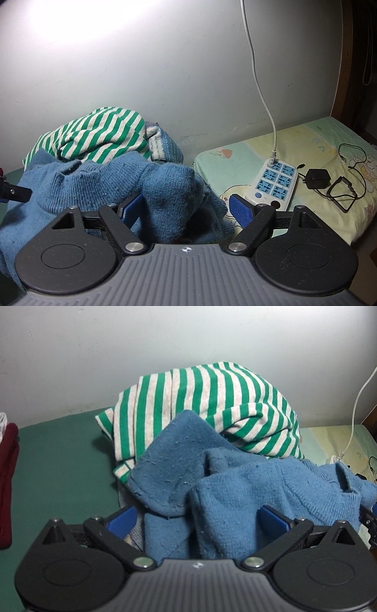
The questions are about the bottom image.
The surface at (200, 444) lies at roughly 19 cm from the camera.
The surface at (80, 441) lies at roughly 26 cm from the camera.
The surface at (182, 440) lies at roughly 18 cm from the camera.
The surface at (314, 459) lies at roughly 47 cm from the camera.
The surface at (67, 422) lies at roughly 28 cm from the camera.
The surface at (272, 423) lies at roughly 21 cm from the camera.
